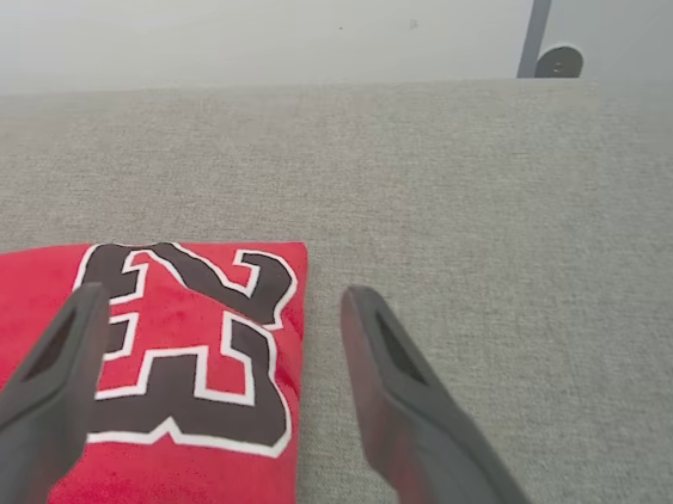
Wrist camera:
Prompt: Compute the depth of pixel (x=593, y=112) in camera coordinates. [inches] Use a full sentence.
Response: The distance from the camera to pixel (x=593, y=112) is 14.5 inches.

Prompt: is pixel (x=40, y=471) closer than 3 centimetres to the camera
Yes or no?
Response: No.

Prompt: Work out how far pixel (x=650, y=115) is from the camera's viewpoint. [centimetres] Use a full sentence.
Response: Pixel (x=650, y=115) appears at a camera distance of 36.8 centimetres.

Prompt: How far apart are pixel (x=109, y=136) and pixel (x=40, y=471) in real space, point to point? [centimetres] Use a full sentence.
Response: As the crow flies, pixel (x=109, y=136) to pixel (x=40, y=471) is 30.9 centimetres.

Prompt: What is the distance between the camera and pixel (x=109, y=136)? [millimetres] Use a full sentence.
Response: In camera coordinates, pixel (x=109, y=136) has a depth of 346 millimetres.

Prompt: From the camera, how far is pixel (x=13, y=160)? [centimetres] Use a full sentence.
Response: Pixel (x=13, y=160) appears at a camera distance of 32.2 centimetres.

